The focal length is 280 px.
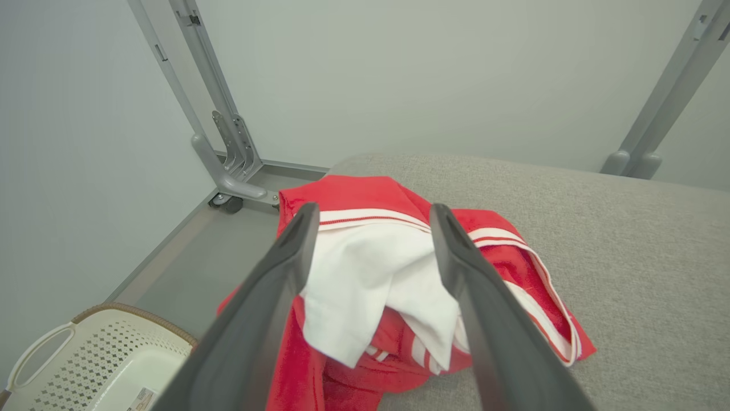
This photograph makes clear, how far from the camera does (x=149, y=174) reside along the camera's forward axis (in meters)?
0.605

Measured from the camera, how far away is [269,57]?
66.1 cm

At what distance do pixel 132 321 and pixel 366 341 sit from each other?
58.7 cm

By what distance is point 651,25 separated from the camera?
1.373ft

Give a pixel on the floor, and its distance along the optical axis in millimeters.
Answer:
(189, 257), 776 millimeters

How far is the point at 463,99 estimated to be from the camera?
0.592m

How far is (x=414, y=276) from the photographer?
15.3cm

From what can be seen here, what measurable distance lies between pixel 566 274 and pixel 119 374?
0.775m

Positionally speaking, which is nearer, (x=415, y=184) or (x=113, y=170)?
(x=415, y=184)

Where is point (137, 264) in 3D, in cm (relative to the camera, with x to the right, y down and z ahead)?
(-51.1, 15.4, 61.0)

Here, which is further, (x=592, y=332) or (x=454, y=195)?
(x=454, y=195)

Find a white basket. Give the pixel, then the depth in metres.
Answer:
(86, 354), 0.467 metres

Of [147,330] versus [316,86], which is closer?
[147,330]

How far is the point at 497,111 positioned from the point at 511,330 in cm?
62.1

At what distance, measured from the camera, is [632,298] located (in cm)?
21.8

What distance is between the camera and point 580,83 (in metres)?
0.507

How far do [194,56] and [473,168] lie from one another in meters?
0.719

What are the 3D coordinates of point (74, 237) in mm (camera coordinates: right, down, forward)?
(-525, 74, 477)

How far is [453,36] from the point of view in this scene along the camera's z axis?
1.698ft
